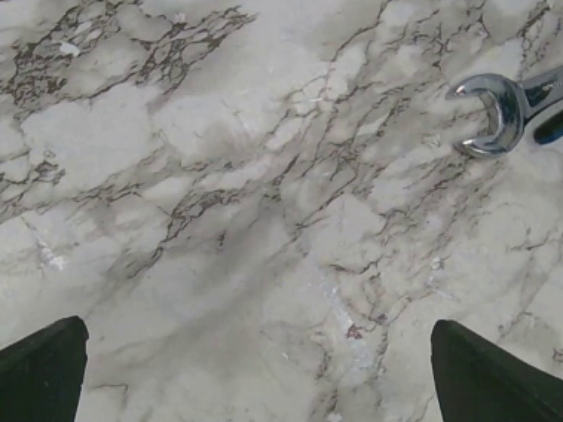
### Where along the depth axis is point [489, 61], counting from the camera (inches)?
13

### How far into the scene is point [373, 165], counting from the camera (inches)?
12

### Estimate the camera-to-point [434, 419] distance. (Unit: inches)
12

